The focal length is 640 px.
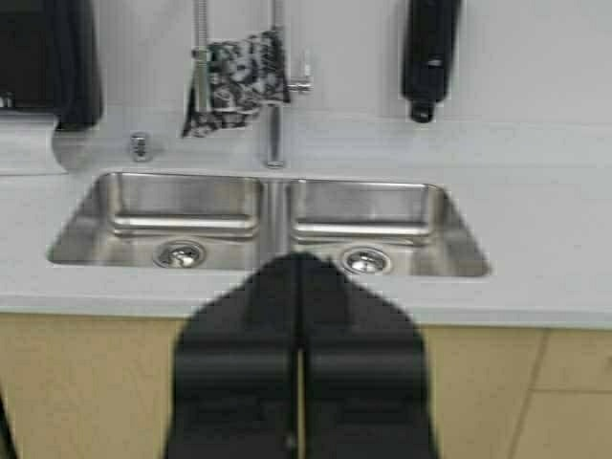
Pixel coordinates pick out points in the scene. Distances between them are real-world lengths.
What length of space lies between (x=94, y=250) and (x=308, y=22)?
0.618 metres

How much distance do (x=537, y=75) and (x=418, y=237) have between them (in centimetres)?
42.6

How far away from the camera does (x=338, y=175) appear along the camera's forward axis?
1340mm

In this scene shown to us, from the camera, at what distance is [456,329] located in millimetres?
978

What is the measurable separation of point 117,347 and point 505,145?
3.059 feet

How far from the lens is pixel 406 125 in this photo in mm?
1380

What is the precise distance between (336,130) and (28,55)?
621mm

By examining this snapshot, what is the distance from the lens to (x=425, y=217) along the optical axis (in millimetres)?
1350

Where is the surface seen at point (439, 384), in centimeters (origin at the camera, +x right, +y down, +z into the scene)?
(21.4, 22.6, 103.5)

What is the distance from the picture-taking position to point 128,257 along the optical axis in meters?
1.270

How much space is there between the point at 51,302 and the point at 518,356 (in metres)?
0.719

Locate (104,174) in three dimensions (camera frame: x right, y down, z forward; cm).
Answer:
(-41.5, -14.8, 128.8)

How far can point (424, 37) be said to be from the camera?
1.208 m

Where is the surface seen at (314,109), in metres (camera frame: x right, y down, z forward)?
(0.012, -0.295, 1.357)

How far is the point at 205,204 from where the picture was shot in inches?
52.62

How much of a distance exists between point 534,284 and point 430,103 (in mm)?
461

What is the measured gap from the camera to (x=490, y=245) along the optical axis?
1.102 m

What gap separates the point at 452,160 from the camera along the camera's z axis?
141.8 centimetres
